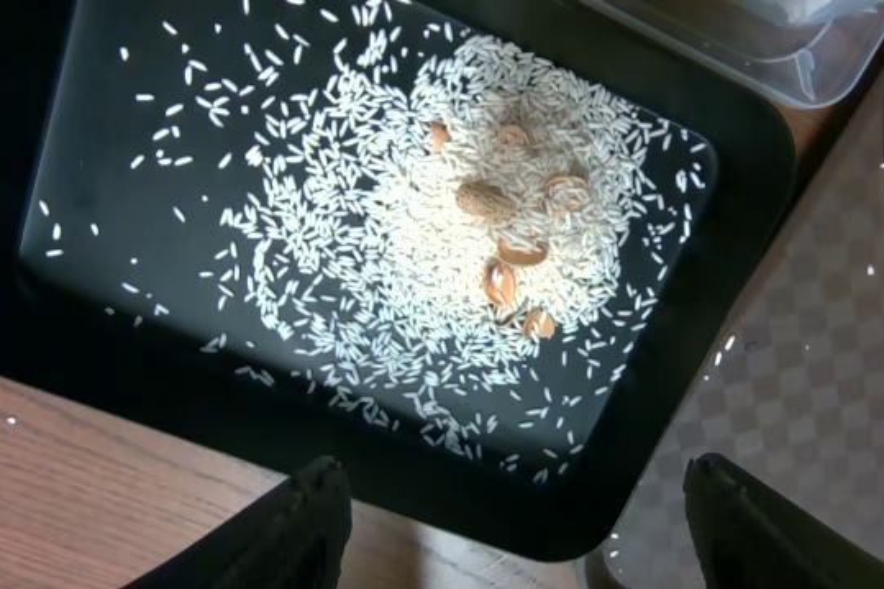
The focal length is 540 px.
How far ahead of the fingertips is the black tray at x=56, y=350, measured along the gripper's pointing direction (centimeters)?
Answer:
Roughly 9.7 cm ahead of the tips.
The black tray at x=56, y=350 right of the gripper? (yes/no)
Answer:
no
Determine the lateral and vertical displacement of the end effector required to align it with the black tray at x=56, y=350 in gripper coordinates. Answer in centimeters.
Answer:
It's 17.1 cm left and 3.3 cm down.
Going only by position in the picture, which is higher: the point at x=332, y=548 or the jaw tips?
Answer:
In the picture, the jaw tips appear higher than the point at x=332, y=548.
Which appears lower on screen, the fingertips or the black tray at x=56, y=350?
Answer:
In the image, the fingertips appear lower than the black tray at x=56, y=350.
